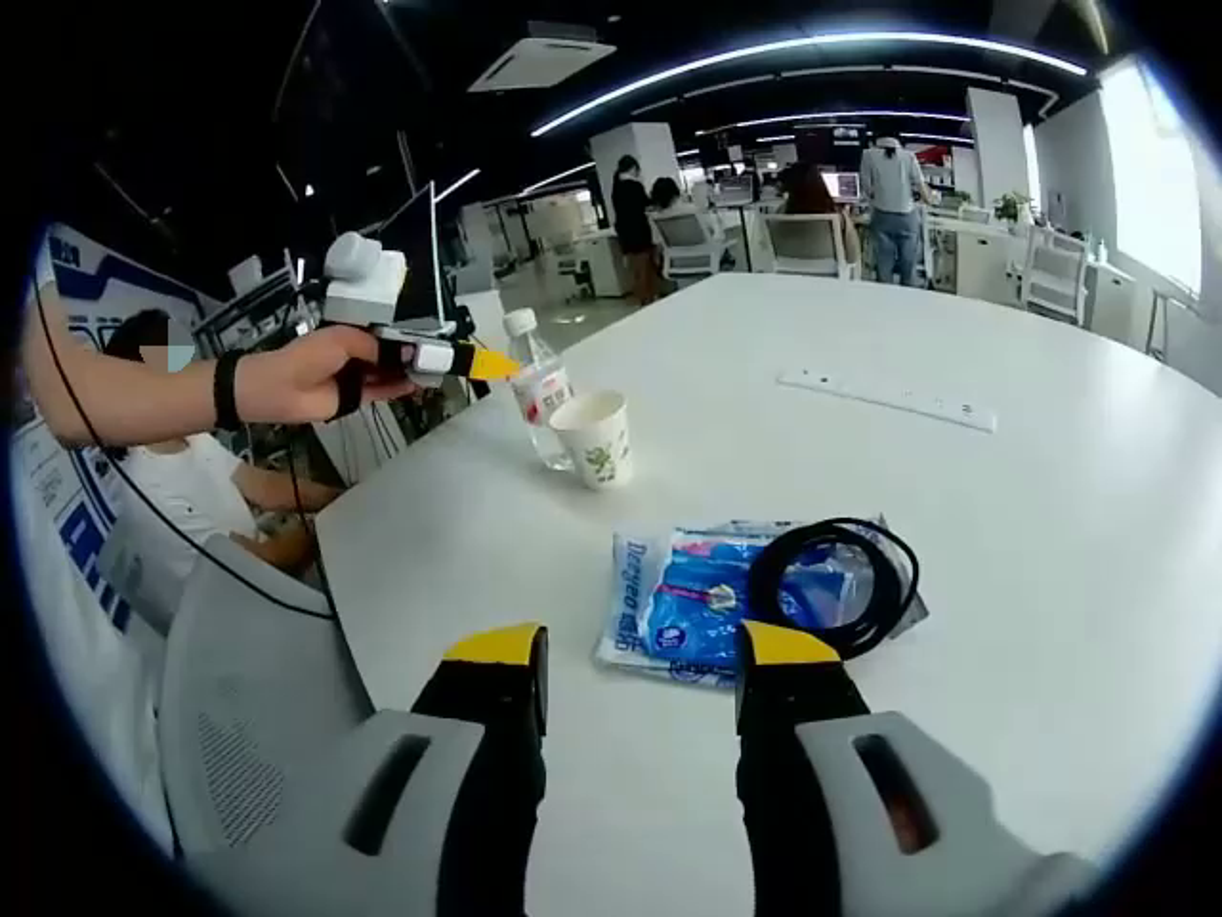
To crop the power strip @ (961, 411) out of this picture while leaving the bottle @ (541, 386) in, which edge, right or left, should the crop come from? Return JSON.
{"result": "right"}
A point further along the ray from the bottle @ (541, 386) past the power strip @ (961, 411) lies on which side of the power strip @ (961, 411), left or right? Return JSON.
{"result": "right"}
